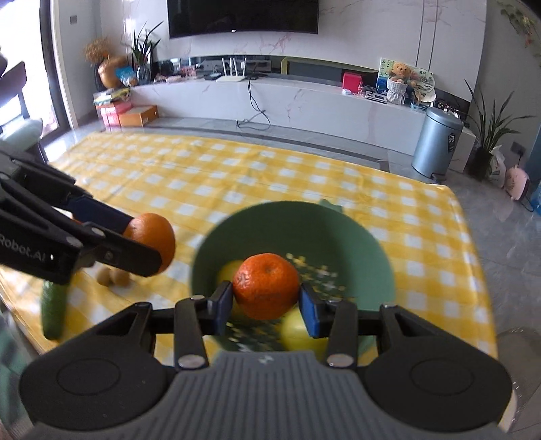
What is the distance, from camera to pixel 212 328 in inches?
3.77

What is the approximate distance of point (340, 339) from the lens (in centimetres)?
6.9

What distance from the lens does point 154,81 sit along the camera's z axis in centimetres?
186.8

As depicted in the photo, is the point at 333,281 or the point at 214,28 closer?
the point at 333,281

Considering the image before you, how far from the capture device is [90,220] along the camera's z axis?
145mm

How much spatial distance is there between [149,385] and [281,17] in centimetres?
192.6

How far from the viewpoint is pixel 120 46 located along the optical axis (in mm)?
1751

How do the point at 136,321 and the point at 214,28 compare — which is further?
the point at 214,28

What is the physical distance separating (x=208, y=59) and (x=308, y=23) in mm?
909

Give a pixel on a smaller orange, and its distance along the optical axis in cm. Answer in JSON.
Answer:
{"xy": [265, 286], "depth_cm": 13.1}

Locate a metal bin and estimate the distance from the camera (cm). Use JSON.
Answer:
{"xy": [436, 142], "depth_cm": 116.2}

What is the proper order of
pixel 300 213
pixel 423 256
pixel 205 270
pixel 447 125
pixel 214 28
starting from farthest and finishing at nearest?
pixel 214 28 > pixel 447 125 > pixel 423 256 > pixel 300 213 > pixel 205 270

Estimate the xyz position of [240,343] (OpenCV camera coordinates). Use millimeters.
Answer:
(-28, 123, 252)

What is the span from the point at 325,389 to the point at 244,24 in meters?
2.02

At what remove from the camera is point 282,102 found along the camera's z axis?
62.38 inches

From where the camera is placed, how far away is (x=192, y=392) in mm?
43

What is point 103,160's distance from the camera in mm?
561

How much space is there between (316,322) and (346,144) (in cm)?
163.7

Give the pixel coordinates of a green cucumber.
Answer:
(52, 313)

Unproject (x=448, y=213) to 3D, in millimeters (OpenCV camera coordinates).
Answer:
(371, -30, 421)

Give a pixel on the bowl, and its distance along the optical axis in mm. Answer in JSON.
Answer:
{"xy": [355, 237], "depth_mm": 279}
